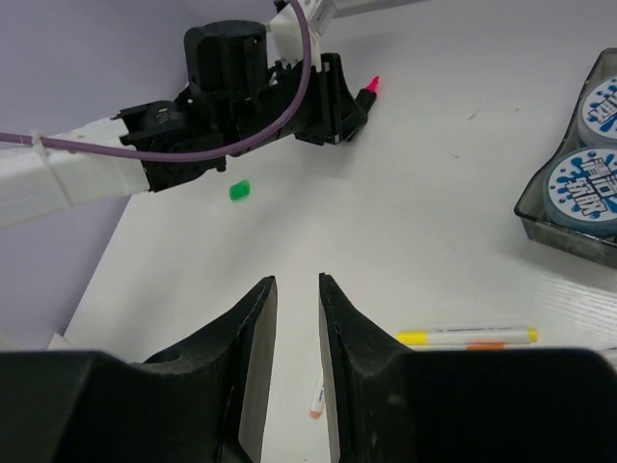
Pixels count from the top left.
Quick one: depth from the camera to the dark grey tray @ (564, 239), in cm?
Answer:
Roughly 30.1 cm.
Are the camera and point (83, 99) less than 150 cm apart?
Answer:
Yep.
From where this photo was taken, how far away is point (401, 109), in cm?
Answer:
Roughly 48.5 cm.
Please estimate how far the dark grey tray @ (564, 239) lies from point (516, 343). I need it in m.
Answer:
Roughly 0.094 m.
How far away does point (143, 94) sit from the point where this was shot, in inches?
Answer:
Roughly 31.1 in.
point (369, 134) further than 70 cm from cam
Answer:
Nope.
